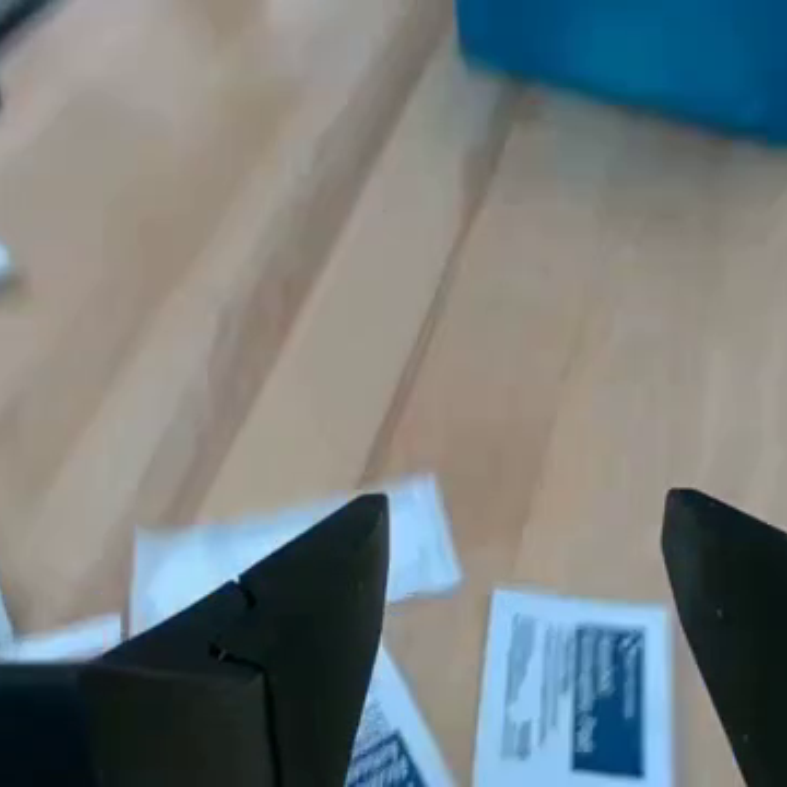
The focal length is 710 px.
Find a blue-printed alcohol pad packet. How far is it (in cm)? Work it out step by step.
Pixel: (576, 665)
Edge pixels: (482, 688), (670, 688)
Apparent size = 670 - 482 = 188 px
Physical size ~ 5.0 cm
Distance = focal length * physical size / apparent size = 710 * 5.0 / 188 = 18.9 cm
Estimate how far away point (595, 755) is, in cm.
18.0
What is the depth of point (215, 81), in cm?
31.1
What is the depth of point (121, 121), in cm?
29.5
